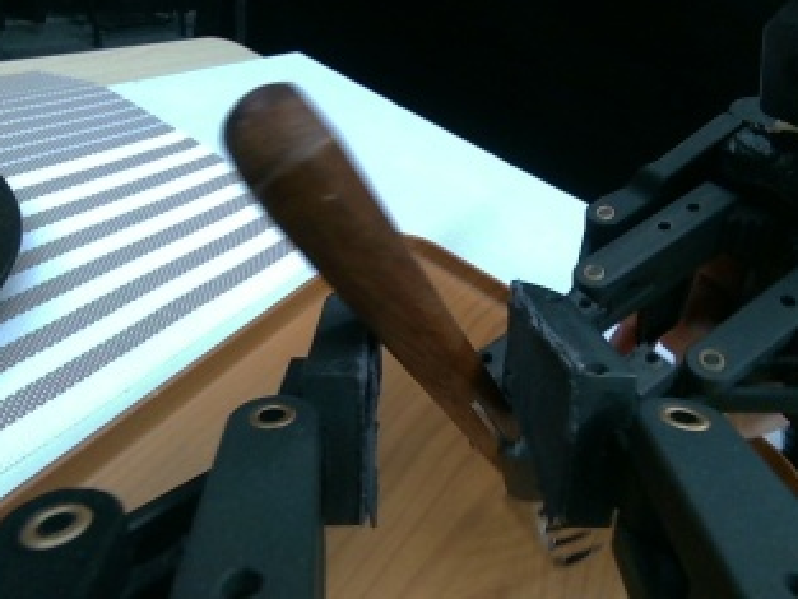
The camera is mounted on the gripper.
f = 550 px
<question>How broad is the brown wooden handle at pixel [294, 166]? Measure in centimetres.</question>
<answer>1.0 centimetres</answer>
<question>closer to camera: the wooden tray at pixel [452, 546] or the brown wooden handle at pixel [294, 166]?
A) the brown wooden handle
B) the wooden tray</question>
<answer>A</answer>
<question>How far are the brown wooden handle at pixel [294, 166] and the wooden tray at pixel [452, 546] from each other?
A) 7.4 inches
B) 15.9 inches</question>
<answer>A</answer>
